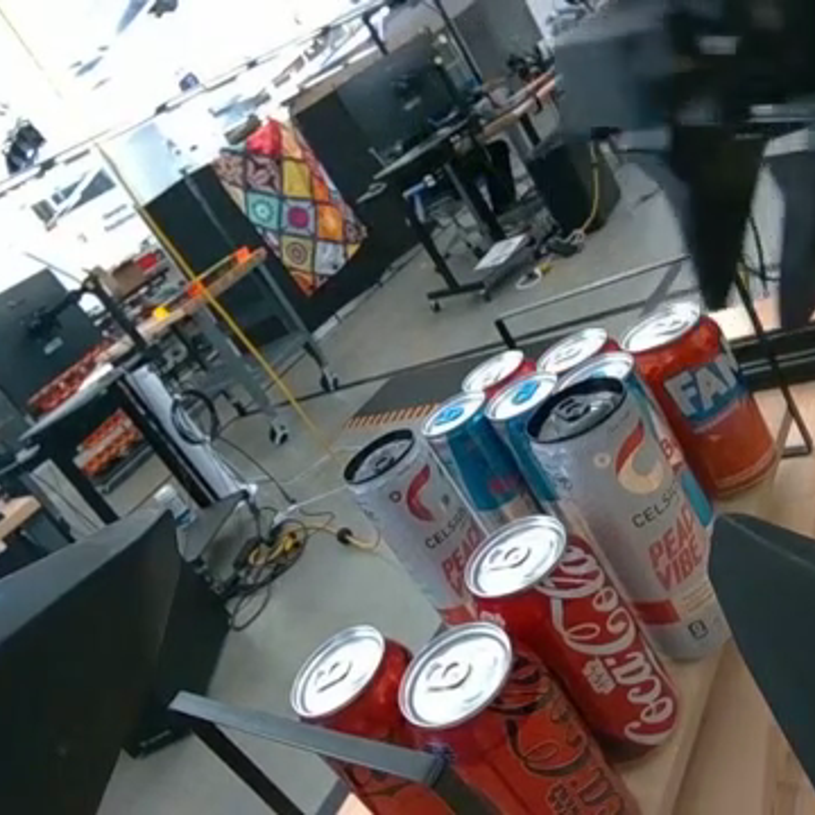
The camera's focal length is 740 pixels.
Is the blue can near (460, 438) rightward of where the gripper currently is? Answer: yes
Tell me the gap between the fingertips and the orange can near (687, 365). Give it in m. Reply in plain English. Answer: Distance from the fingertips to the orange can near (687, 365): 0.388 meters.
Going 0.5 meters along the direction the fingers point: short of the blue can near (460, 438) still? Answer: no
